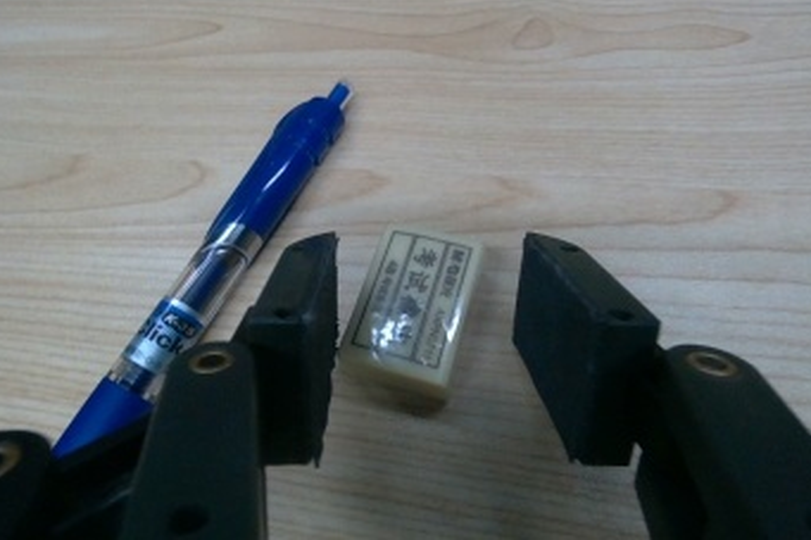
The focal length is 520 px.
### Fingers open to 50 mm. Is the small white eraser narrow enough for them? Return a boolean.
True

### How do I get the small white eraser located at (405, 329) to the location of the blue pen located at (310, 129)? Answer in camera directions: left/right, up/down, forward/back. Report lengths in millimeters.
23 mm to the left; 47 mm up; 35 mm forward.

